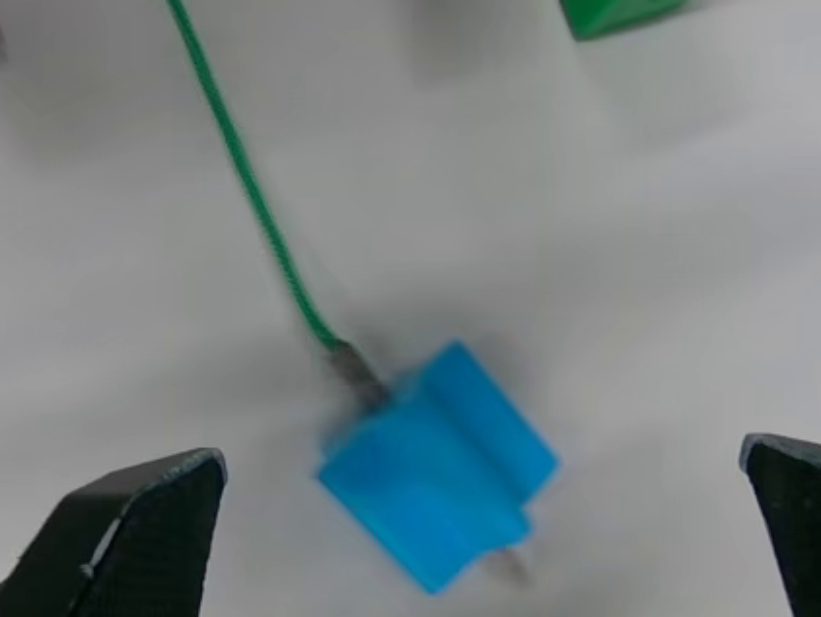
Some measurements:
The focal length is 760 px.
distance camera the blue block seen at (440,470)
I'd say 133 mm.
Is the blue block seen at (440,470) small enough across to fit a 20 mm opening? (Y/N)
N.
